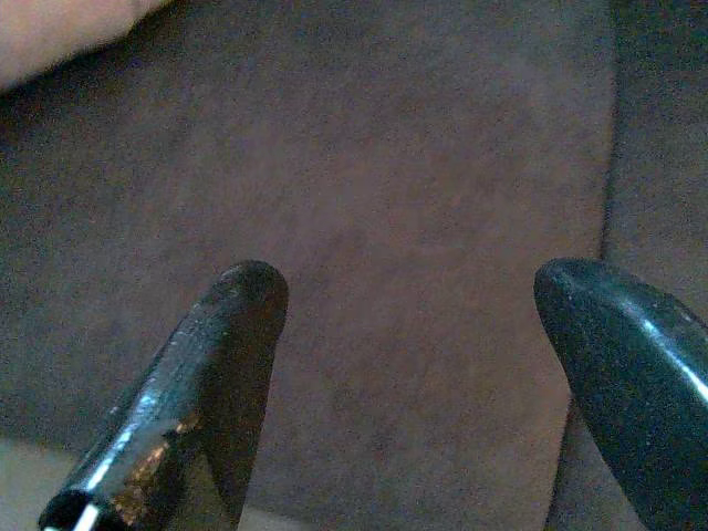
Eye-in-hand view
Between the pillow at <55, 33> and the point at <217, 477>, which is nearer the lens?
the point at <217, 477>
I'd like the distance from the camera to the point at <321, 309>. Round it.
23 centimeters
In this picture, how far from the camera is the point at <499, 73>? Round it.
29 centimeters
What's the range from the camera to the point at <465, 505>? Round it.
22 centimeters
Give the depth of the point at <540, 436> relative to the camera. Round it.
23 centimeters
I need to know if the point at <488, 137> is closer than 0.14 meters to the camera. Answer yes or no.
no
